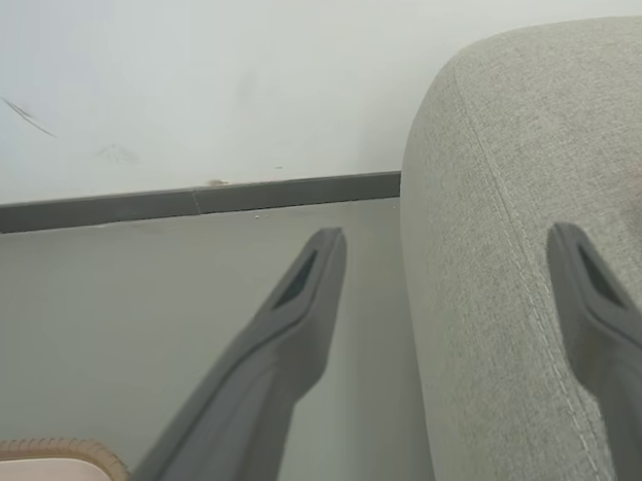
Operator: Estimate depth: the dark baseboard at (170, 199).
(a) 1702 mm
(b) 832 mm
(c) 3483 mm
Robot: b
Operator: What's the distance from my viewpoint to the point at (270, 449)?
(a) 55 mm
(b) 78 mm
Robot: b
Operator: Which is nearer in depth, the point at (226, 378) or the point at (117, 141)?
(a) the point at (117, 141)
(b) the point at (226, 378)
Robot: b
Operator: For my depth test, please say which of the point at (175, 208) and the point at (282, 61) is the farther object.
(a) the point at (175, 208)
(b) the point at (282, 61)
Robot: a
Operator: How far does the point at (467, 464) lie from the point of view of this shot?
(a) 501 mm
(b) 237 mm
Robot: b
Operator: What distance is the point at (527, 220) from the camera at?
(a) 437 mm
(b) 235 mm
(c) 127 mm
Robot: b
